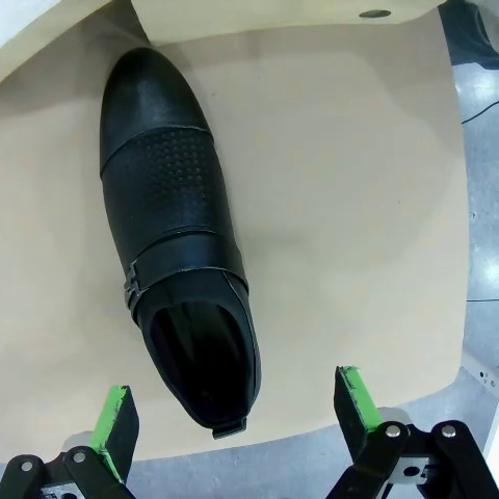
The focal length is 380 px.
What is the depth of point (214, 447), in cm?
35.9
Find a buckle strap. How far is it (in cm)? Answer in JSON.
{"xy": [186, 252], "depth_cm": 21.3}
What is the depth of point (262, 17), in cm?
22.8
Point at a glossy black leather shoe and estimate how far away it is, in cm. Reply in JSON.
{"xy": [163, 182], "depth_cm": 22.7}
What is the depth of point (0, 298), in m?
0.300
